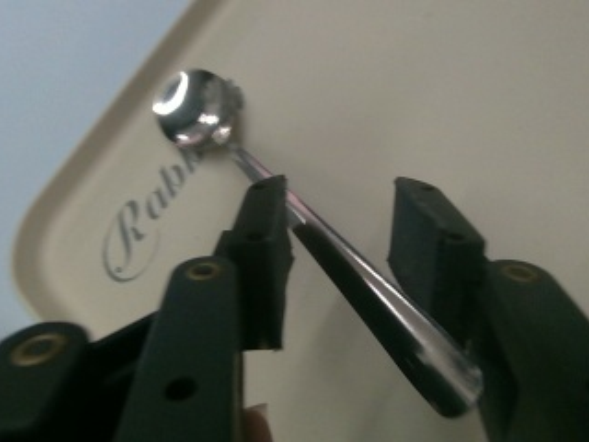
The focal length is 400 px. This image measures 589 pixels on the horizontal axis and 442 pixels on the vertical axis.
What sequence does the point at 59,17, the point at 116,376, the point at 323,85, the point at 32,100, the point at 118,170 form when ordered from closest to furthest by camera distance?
the point at 116,376 → the point at 323,85 → the point at 118,170 → the point at 32,100 → the point at 59,17

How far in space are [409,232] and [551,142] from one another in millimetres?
73

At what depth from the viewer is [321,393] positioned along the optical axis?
0.420 feet

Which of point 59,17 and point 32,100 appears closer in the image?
point 32,100

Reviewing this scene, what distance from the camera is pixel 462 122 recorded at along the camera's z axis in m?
0.14

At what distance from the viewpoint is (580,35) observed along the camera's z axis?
0.14 metres

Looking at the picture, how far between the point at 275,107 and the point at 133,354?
126mm

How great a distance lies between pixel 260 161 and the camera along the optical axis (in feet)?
0.55

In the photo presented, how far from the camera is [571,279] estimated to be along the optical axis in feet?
0.38

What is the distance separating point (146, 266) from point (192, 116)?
0.07 metres

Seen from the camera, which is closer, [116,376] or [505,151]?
[116,376]

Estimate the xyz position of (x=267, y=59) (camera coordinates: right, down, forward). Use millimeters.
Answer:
(-12, -75, 186)

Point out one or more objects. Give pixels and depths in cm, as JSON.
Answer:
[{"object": "spoon", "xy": [199, 109], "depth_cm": 17.2}]

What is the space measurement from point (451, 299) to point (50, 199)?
0.19 m

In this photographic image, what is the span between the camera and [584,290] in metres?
0.11

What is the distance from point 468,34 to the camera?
154 millimetres

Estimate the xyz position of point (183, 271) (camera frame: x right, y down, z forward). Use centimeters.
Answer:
(-2.1, 1.0, 7.8)

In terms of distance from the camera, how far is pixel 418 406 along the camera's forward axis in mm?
117
